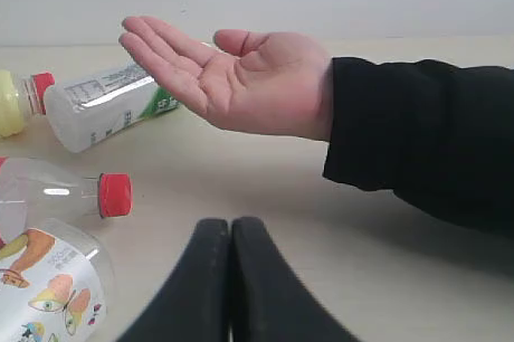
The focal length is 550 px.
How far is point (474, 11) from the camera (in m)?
0.656
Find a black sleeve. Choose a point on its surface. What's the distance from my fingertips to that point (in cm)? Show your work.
Where the fingertips would meet: at (229, 261), depth: about 12.0 cm
Black sleeve: at (392, 125), depth: about 31.6 cm
Forward = object depth - fingertip depth = 31.6 - 12.0 = 19.6 cm
Right of the fingertips: about 9.6 cm
Down from the fingertips: about -2.3 cm
Distance = sqrt(forward^2 + right^2 + down^2) = sqrt(19.6^2 + 9.6^2 + (-2.3)^2) = 21.9 cm
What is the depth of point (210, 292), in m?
0.086
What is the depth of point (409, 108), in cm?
31.2
